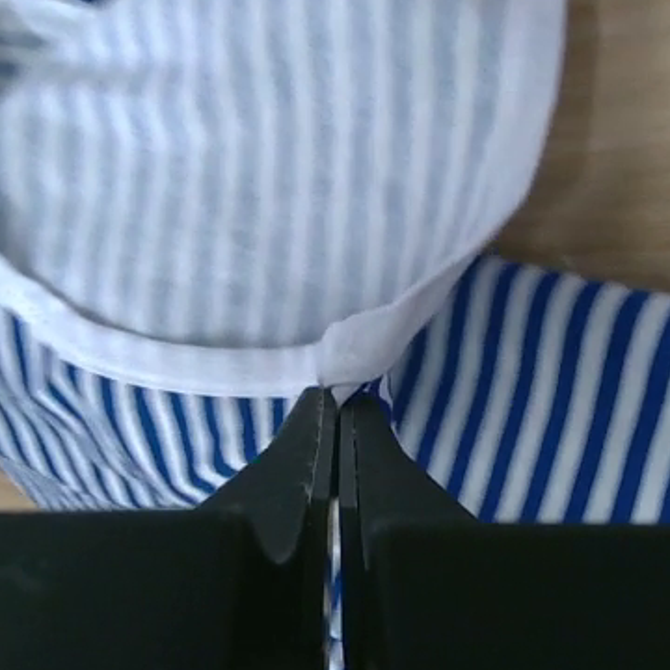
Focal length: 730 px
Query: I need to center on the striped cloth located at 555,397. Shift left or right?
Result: My answer: right.
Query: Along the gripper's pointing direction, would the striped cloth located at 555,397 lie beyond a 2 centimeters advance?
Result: No
